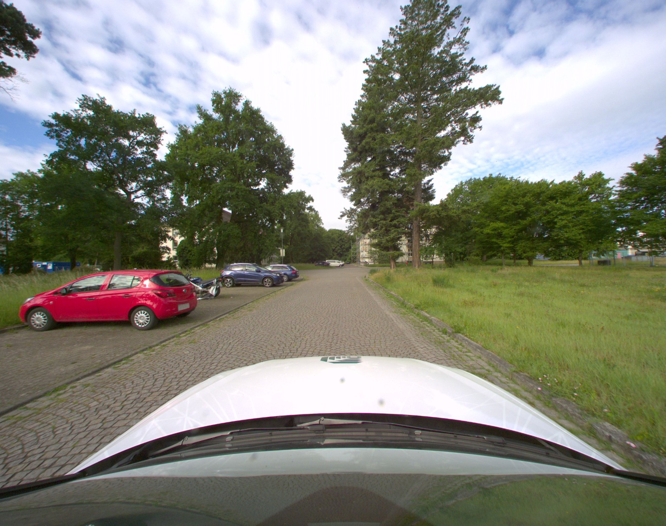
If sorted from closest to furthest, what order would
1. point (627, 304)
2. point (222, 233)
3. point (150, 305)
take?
point (150, 305) → point (627, 304) → point (222, 233)

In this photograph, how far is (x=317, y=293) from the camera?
12.2m

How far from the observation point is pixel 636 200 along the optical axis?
2144cm

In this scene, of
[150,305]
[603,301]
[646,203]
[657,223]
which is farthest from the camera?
[646,203]

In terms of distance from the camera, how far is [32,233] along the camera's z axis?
34591mm

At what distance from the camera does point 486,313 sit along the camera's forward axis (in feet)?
20.9

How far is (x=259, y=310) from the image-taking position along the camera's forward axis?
8.23 metres

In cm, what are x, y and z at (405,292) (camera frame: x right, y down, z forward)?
(288, 132, 1066)

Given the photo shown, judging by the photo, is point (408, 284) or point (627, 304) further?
point (408, 284)

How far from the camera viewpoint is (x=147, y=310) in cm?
613

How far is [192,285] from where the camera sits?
751 cm

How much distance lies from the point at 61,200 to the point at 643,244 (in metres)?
48.8

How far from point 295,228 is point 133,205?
44.0 m

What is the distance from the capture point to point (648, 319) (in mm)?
5538

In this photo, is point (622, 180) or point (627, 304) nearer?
point (627, 304)

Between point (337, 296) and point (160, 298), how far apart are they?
252 inches

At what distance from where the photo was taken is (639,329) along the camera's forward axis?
15.3ft

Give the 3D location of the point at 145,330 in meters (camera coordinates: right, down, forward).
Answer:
(-4.73, 1.67, 6.13)

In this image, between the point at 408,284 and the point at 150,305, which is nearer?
the point at 150,305

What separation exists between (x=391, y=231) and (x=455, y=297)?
18.9m

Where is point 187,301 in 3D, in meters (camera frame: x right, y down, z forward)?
(-4.19, 1.09, 6.96)

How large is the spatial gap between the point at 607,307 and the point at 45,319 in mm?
14934

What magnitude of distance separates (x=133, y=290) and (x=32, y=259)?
48.0 meters
